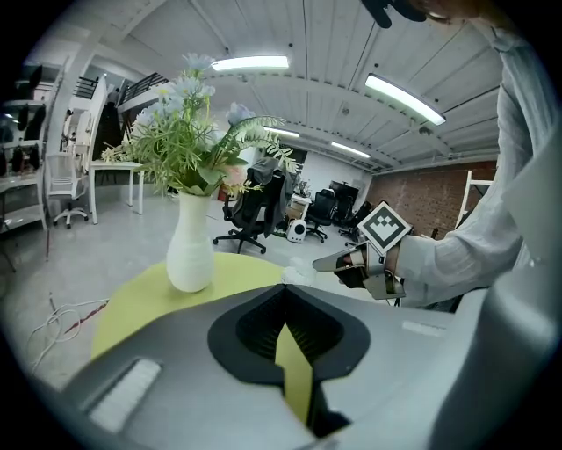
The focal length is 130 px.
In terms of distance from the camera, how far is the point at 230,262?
36.9 cm

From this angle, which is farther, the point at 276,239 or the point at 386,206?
the point at 276,239

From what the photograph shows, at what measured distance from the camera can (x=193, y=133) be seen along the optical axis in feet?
0.379

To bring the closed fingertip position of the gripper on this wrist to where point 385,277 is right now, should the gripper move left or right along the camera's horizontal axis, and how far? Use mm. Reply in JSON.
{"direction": "right", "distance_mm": 166}

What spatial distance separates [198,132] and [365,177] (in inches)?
223.26

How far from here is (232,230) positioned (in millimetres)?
1860

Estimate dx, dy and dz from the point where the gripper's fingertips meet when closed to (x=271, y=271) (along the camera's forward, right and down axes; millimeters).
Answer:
(284, -41, 97)

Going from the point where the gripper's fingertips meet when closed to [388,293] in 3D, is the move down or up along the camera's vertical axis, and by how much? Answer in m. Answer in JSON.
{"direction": "down", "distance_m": 0.071}

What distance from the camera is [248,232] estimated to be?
1375 millimetres

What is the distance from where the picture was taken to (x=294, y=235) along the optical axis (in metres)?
2.281

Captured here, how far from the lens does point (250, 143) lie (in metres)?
0.159

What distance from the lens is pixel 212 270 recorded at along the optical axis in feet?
0.845

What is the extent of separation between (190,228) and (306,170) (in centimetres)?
502.1

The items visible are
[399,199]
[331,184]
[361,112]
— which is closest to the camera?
[361,112]

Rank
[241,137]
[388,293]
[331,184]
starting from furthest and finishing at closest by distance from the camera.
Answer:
[331,184], [388,293], [241,137]

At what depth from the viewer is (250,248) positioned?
1.709 meters

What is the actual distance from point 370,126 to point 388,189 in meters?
2.234

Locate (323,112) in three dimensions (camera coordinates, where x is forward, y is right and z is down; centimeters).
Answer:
(252.6, 96.6, -257.1)

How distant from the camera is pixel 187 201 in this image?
0.185 m

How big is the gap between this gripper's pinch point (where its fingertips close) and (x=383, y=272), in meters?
0.170

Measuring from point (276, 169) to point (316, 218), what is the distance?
6.207 ft

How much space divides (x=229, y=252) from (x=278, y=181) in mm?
986

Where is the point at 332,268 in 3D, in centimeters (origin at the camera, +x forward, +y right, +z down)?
(23.9, 9.6, 8.9)

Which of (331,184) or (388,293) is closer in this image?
(388,293)

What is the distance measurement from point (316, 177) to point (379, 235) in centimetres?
490.8

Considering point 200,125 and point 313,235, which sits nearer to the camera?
point 200,125

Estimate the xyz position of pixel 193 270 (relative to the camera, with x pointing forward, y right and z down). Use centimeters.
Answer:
(20.9, -16.2, 8.8)
